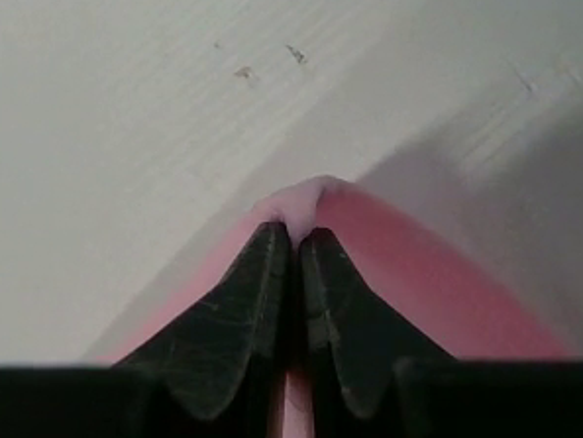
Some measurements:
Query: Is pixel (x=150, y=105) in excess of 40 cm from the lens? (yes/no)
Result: no
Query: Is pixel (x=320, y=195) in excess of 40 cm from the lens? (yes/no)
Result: no
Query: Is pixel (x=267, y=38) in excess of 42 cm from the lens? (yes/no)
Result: no
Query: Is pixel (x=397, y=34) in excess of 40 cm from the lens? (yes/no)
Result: no
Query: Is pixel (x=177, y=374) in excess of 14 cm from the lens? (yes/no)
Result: no
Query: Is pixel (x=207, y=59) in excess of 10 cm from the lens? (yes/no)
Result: yes
